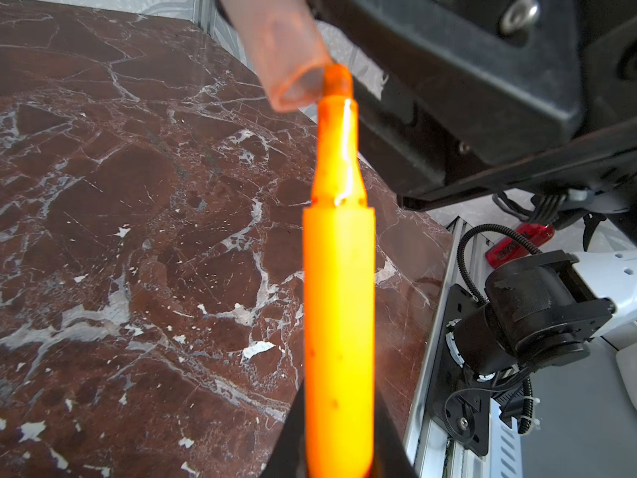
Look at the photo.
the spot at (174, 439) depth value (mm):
188
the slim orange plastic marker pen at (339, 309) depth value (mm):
50
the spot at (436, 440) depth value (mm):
249
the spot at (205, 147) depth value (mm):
375
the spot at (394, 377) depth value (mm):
274
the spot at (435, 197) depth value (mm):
96
